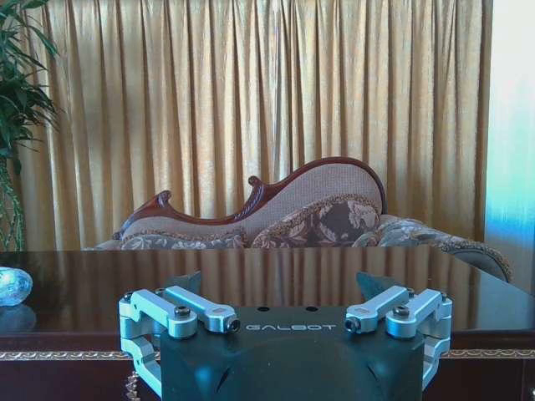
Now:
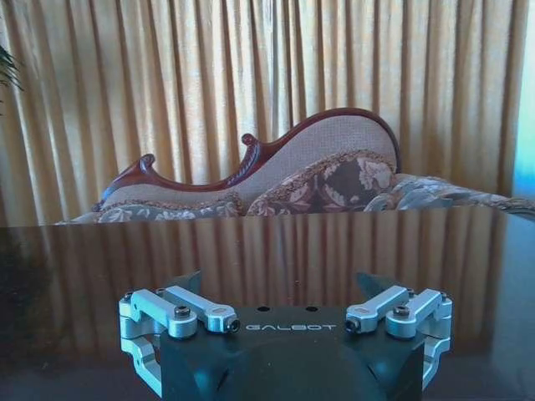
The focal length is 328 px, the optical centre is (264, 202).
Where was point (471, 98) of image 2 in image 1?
[449, 150]
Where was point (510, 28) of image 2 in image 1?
[478, 94]
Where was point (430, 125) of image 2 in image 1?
[413, 171]
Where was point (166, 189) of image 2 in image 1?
[180, 221]
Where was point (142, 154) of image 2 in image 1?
[157, 189]
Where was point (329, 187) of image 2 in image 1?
[323, 225]
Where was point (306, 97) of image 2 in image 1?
[304, 144]
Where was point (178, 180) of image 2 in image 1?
[188, 213]
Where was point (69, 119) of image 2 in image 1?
[94, 155]
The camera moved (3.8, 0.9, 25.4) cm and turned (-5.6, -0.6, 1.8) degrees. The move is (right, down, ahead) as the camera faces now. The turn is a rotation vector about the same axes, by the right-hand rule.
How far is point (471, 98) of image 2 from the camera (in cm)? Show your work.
Same point in image 1: (449, 150)
Lens distortion: small
With the camera's turn undone = (449, 150) rotated by (5.6, 0.6, -1.8) degrees = (455, 110)
Shift in x = 455 − 471 = -16 px
Pixels from centre = 455 − 264 = 191 px
Depth = (focal length × move right − pixels from centre × move ahead) / shift = (328 × 3.8 − 191 × 25.4) / (-16) = (1246.4 − 4851.4) / (-16) = -3605 / (-16) = 225.3 cm
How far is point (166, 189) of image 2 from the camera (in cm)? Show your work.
Same point in image 1: (180, 221)
Lens distortion: small
With the camera's turn undone = (180, 221) rotated by (5.6, 0.6, -1.8) degrees = (184, 191)
Shift in x = 184 − 166 = 18 px
Pixels from centre = 184 − 264 = -80 px
Depth = (focal length × move right − pixels from centre × move ahead) / shift = (328 × 3.8 − (-80) × 25.4) / 18 = (1246.4 − (-2032)) / 18 = 3278.4 / 18 = 182.1 cm
